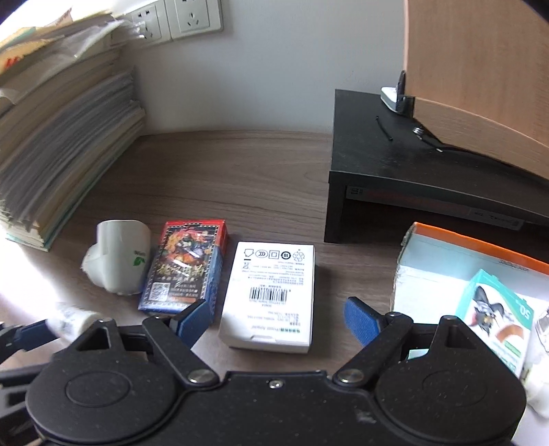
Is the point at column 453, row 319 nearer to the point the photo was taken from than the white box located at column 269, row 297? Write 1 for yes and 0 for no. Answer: 1
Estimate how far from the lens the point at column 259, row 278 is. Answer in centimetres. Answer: 17.3 cm.
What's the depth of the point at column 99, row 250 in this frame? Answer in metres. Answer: 0.168 m.
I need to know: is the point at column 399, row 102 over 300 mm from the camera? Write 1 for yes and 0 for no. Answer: 0
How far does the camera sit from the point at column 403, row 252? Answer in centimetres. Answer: 18.5 cm.
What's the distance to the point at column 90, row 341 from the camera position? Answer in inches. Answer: 2.6 in.
